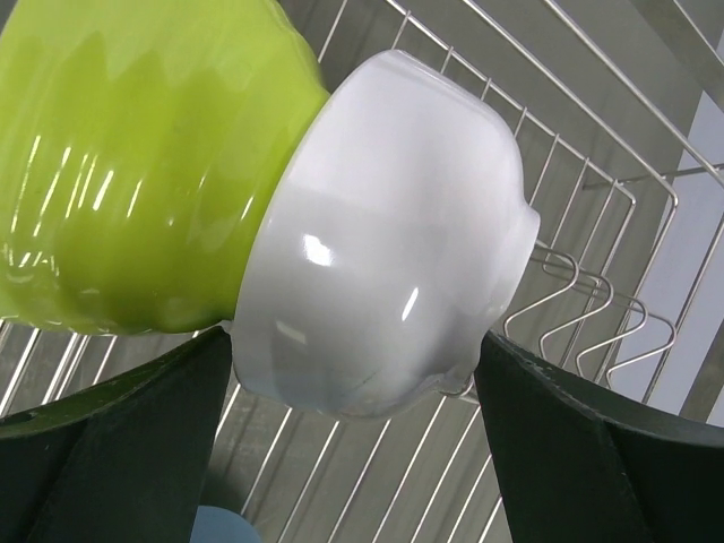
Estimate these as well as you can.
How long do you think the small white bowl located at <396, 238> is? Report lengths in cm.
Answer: 9.0
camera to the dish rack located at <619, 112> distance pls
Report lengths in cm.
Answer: 31.8
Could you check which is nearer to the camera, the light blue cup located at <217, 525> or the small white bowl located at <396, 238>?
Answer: small white bowl
